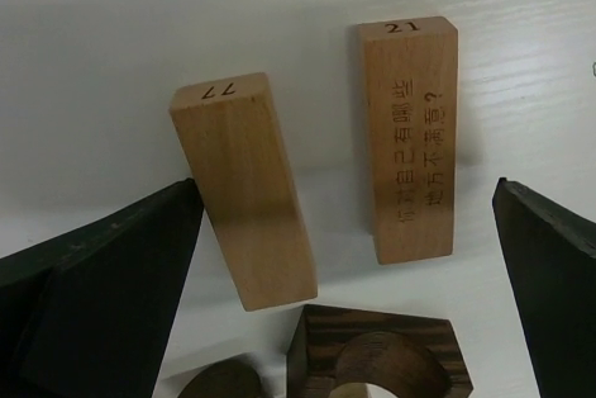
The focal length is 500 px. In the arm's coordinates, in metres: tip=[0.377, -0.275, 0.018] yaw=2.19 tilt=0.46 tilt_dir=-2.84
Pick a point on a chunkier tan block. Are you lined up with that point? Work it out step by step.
Chunkier tan block: at (408, 56)
Going straight down, the gripper lands at: (341, 177)
Offset right in the image ≈ 0.016 m
Offset up in the image ≈ 0.044 m
Image right, in the arm's axes = (cos(yaw), sin(yaw)) = (cos(2.19), sin(2.19)) = (-0.580, 0.814)
Image up, in the arm's axes = (-sin(yaw), cos(yaw)) = (-0.814, -0.580)
Move = offset right × image right + offset up × image up = 0.016 × (-0.580, 0.814) + 0.044 × (-0.814, -0.580) = (-0.045, -0.012) m
Target = tip + move = (0.377, -0.275) + (-0.045, -0.012) = (0.332, -0.287) m
Length of the move = √((-0.045)² + (-0.012)²) = 0.047 m
Lined up (within 0.02 m)? 0.047 ≥ 0.02, so no
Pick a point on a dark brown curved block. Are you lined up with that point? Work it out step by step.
Dark brown curved block: at (403, 354)
Going straight down, the gripper lands at: (341, 177)
Offset right in the image ≈ 0.020 m
Offset up in the image ≈ -0.073 m
Image right, in the arm's axes = (cos(yaw), sin(yaw)) = (cos(2.19), sin(2.19)) = (-0.580, 0.814)
Image up, in the arm's axes = (-sin(yaw), cos(yaw)) = (-0.814, -0.580)
Move = offset right × image right + offset up × image up = 0.020 × (-0.580, 0.814) + (-0.073) × (-0.814, -0.580) = (0.048, 0.059) m
Target = tip + move = (0.377, -0.275) + (0.048, 0.059) = (0.425, -0.216) m
Length of the move = √(0.048² + 0.059²) = 0.076 m
Lined up (within 0.02 m)? 0.076 ≥ 0.02, so no
